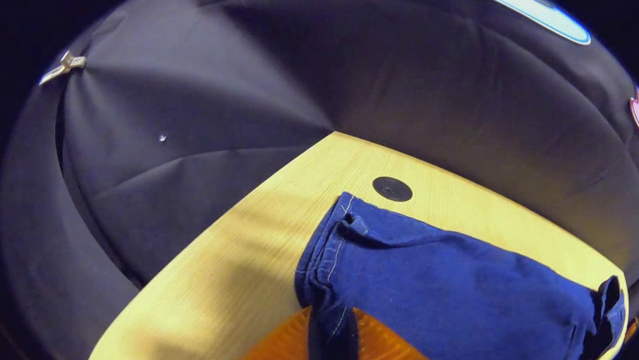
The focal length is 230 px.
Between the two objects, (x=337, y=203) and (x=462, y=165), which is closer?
(x=337, y=203)

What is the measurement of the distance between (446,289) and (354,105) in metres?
0.308

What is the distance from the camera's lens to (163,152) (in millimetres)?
372

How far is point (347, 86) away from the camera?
0.313 meters

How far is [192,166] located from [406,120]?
1.308 feet

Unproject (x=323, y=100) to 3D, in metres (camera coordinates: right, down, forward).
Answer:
(0.004, -0.147, 0.346)

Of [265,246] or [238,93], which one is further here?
[238,93]

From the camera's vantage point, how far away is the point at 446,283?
0.541 feet

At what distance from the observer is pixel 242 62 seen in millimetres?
306

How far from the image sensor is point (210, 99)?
33.9cm

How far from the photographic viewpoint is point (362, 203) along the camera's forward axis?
0.247 meters

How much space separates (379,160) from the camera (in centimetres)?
34.4

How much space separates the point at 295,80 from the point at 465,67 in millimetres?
244

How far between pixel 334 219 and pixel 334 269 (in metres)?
0.064

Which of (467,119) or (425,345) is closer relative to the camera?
(425,345)

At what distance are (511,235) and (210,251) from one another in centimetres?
39.3

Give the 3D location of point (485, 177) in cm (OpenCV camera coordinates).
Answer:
(28.0, -1.7, 31.2)

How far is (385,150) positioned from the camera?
0.375 meters

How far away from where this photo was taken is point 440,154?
13.01 inches

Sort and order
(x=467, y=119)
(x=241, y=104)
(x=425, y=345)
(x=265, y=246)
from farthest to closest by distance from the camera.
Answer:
1. (x=241, y=104)
2. (x=467, y=119)
3. (x=265, y=246)
4. (x=425, y=345)

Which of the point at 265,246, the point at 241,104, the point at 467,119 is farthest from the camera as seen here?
the point at 241,104

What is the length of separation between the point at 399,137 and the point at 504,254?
0.251 m

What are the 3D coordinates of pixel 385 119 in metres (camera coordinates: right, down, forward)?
(0.100, -0.110, 0.333)
